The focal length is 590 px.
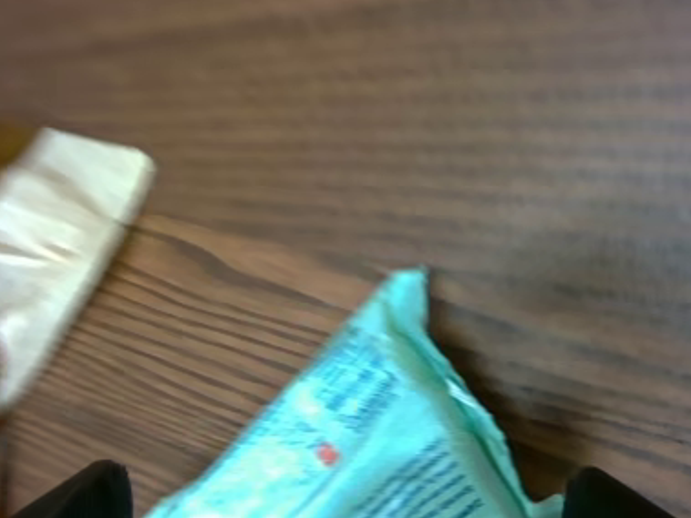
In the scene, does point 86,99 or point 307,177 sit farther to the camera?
point 86,99

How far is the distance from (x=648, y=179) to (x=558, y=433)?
0.227 feet

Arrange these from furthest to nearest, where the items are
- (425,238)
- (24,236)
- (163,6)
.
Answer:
(163,6) → (24,236) → (425,238)

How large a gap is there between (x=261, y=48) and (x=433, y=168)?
73mm

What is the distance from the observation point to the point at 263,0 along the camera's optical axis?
0.199 m

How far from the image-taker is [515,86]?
0.541 ft

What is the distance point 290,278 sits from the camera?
18.5cm

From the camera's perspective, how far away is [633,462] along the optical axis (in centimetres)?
14.5

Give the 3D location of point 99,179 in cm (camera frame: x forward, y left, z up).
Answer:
(20.7, 8.5, 2.7)

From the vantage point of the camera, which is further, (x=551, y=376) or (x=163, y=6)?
(x=163, y=6)

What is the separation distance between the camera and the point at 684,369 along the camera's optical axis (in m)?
0.143

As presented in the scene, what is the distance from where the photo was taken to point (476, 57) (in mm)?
170

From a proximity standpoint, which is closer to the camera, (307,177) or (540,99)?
(540,99)

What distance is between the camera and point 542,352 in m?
0.155

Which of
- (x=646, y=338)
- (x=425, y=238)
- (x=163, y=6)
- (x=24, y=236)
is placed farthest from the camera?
(x=163, y=6)

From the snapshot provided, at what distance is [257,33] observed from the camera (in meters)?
0.198

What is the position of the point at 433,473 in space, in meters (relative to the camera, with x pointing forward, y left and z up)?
(0.134, -0.020, -0.049)

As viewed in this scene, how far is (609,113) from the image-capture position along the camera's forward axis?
0.155 m

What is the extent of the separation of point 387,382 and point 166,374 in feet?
0.298

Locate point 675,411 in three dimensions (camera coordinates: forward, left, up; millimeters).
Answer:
(143, -81, -38)

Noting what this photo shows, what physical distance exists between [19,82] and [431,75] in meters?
0.168

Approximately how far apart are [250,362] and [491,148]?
97mm
